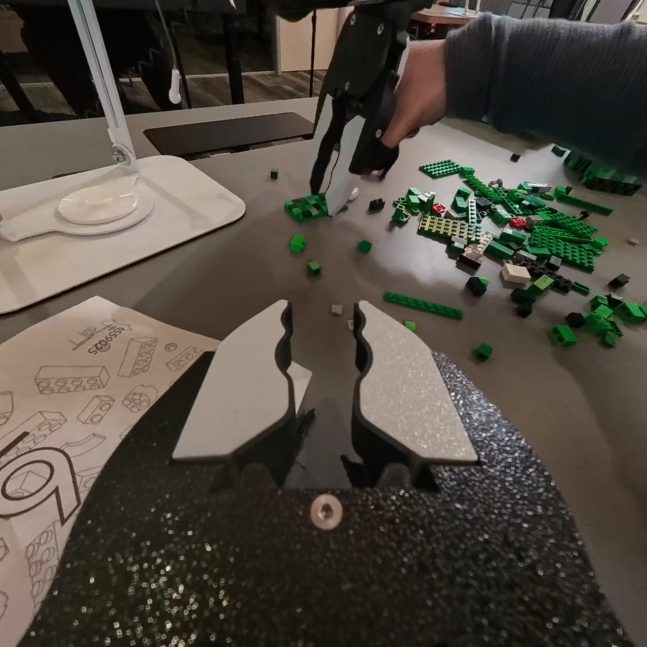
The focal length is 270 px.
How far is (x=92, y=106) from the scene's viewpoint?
1.482 metres

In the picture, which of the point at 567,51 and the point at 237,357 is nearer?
the point at 237,357

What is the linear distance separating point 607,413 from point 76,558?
27.1 cm

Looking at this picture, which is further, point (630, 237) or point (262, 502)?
point (630, 237)

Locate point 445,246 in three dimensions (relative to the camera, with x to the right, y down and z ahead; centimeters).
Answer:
(12.7, -8.1, 28.3)

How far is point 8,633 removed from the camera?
0.301ft

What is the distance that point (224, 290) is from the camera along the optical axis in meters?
0.217

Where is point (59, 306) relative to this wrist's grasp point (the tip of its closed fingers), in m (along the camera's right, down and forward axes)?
(-0.188, -0.003, 0.048)

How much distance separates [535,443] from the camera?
6.54 inches

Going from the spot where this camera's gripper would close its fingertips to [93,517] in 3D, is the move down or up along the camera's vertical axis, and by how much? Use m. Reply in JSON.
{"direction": "down", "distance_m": 0.046}

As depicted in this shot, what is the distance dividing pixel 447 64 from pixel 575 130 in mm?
115

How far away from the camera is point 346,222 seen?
29.3 centimetres

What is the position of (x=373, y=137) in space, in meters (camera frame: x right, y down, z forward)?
(0.041, -0.152, 0.222)

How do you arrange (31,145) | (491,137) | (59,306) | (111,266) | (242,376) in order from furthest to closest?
1. (491,137)
2. (31,145)
3. (111,266)
4. (59,306)
5. (242,376)

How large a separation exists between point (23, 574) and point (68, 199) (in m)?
0.280

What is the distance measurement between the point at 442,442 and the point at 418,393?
0.051 ft

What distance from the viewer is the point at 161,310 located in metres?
0.199

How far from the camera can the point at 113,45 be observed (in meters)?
1.122

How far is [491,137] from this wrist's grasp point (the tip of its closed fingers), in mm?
587

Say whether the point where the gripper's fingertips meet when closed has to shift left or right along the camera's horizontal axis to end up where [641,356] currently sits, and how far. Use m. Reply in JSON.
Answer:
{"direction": "right", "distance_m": 0.253}

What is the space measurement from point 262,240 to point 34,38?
1.973 m

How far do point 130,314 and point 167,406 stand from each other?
0.149 m

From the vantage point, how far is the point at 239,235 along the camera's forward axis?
10.28 inches

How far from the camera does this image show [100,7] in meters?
0.984

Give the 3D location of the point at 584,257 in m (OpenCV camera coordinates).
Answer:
(0.273, -0.069, 0.285)

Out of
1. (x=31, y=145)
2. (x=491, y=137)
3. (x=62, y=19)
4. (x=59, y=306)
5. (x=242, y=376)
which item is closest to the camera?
(x=242, y=376)

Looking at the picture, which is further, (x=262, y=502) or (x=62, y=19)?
(x=62, y=19)
